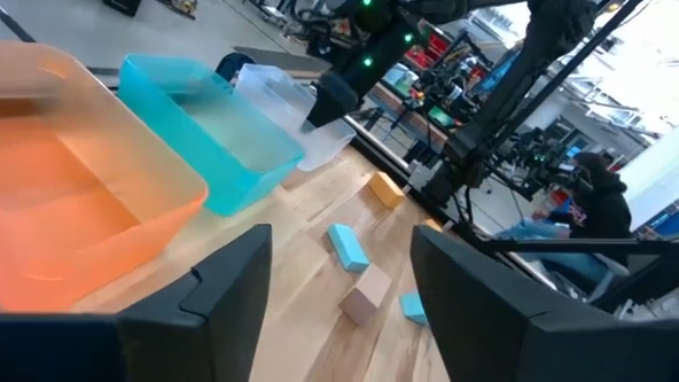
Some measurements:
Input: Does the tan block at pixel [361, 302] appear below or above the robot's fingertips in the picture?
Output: Below
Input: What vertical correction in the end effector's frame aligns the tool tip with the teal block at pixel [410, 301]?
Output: Down: 22.5 cm
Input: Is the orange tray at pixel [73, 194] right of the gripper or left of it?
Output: Left
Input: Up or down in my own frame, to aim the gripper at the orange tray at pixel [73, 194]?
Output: Down
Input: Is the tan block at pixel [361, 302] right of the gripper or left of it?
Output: Right
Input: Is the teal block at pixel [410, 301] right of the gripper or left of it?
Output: Right
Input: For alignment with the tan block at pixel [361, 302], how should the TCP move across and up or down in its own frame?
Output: Right: 3.4 cm, down: 17.4 cm
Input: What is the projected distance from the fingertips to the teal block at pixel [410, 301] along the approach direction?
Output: Approx. 26.1 cm
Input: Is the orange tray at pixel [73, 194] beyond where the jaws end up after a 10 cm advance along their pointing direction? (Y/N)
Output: Y
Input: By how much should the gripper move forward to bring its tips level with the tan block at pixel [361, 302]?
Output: Approx. 19.4 cm
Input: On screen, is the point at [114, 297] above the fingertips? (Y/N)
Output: N
